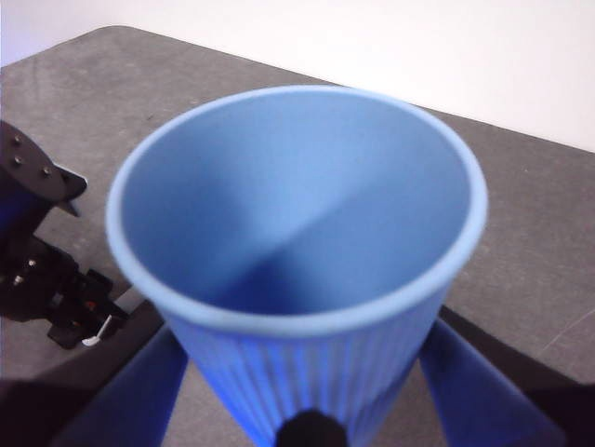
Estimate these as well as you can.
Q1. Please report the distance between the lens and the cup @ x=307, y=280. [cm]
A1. I'd say 15 centimeters.

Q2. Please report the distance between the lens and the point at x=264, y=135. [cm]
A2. I'd say 11 centimeters.

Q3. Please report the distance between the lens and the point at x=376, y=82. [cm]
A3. I'd say 76 centimeters.

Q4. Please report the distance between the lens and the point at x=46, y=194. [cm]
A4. I'd say 27 centimeters.

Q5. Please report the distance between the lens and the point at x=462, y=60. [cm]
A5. I'd say 67 centimeters.

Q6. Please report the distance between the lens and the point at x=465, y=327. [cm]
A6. I'd say 11 centimeters.

